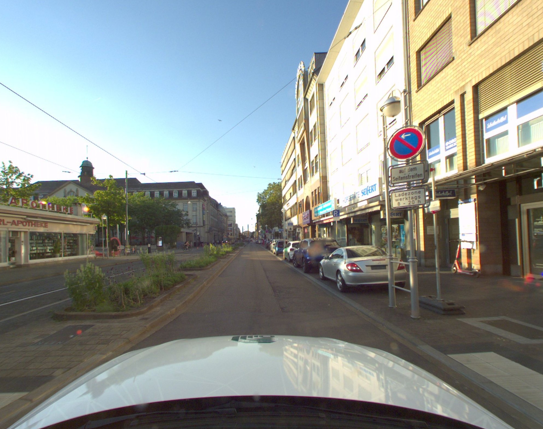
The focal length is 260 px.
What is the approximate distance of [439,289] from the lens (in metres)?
7.44

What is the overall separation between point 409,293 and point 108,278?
306 inches

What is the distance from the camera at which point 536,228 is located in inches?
375

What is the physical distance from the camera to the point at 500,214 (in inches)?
371

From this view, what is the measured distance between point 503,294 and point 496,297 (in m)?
0.39

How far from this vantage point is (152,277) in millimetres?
7065

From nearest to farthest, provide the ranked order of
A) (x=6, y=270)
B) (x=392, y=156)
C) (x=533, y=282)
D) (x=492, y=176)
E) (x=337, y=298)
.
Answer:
(x=392, y=156) < (x=337, y=298) < (x=533, y=282) < (x=492, y=176) < (x=6, y=270)

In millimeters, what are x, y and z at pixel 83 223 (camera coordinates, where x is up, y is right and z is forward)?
(-801, -17782, 23461)

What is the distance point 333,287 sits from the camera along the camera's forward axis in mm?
8508

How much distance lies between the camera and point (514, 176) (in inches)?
333

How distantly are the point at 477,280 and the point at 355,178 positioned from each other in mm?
11914

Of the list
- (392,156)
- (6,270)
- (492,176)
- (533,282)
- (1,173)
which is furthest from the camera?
(1,173)

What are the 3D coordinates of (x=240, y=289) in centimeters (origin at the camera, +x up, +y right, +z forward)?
(-239, -104, 828)

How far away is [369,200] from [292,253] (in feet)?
19.5

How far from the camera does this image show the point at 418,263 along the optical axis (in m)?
12.4

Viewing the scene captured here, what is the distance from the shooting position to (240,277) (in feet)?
36.9

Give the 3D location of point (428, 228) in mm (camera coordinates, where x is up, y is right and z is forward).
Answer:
(-627, 6714, 12105)

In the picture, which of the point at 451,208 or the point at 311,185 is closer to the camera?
the point at 451,208

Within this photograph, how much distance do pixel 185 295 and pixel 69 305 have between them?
112 inches

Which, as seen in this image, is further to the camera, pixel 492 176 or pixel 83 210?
pixel 83 210

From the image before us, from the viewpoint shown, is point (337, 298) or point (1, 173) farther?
point (1, 173)

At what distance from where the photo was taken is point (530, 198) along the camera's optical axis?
859cm

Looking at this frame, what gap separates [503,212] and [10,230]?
83.9 feet
